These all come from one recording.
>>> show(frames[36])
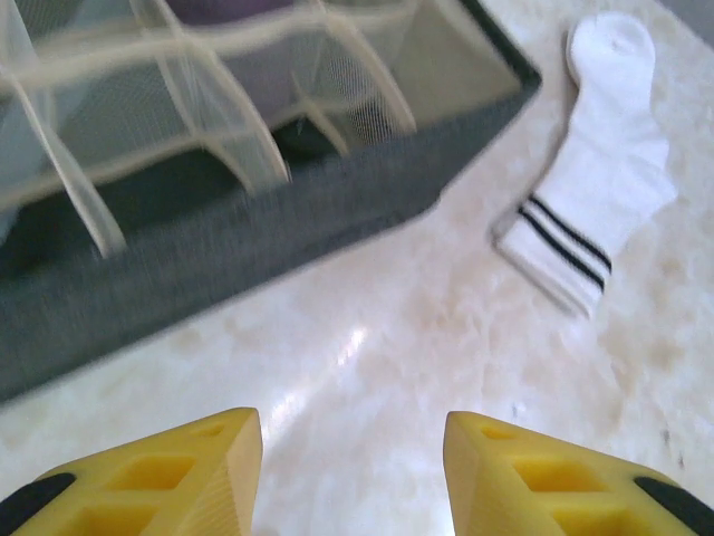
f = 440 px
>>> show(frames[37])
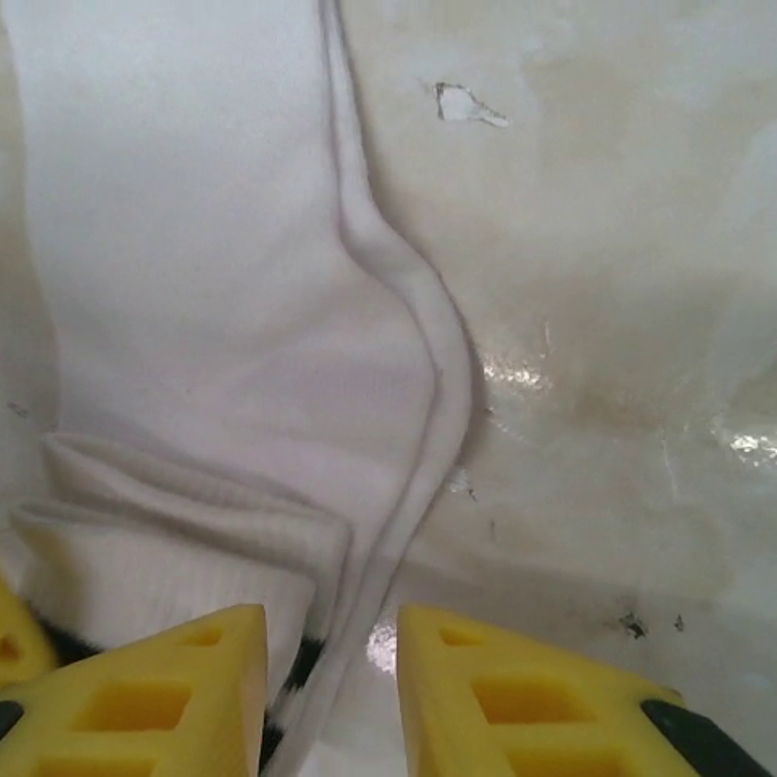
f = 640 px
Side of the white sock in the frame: left.
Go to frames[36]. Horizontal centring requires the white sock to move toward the left.
